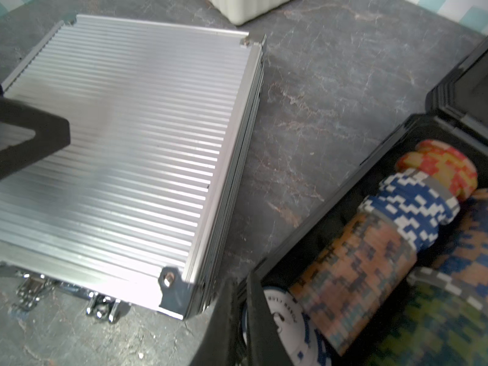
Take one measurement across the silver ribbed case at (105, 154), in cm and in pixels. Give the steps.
Physical size ≈ 21.4 cm
Edge pixels: (73, 283), (140, 20)
Size in pixels = sqrt((140 - 73)^2 + (283 - 20)^2) = 271 px
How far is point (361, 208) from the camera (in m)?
0.138
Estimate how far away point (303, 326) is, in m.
0.115
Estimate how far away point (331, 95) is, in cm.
23.3
